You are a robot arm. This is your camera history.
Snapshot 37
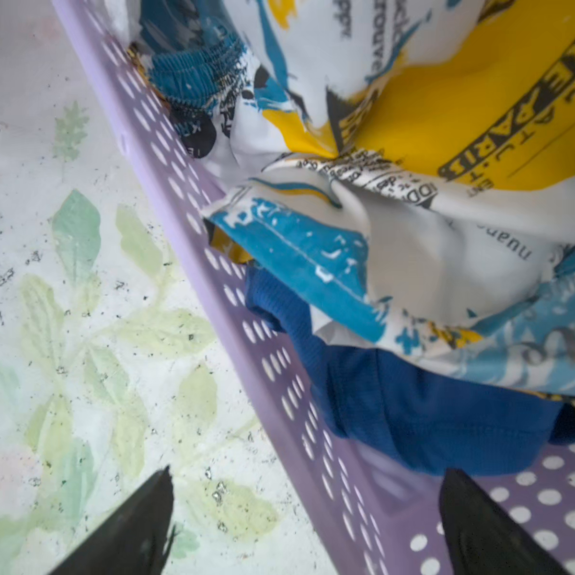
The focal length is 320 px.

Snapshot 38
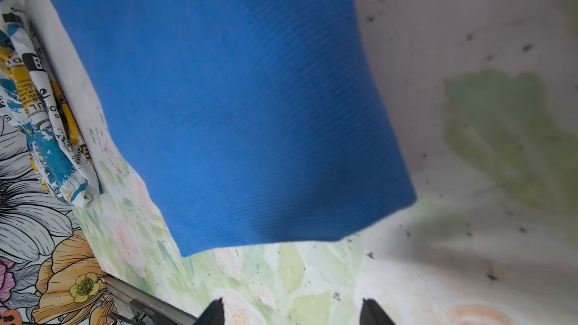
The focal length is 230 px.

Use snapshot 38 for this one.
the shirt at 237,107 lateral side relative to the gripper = left
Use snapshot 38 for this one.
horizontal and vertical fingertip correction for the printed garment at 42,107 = left by 12.6 inches; up by 1.4 inches
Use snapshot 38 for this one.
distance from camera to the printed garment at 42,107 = 11.7 inches
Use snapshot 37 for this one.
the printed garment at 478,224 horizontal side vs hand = right
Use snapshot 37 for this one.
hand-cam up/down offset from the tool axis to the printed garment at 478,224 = up by 2.4 inches
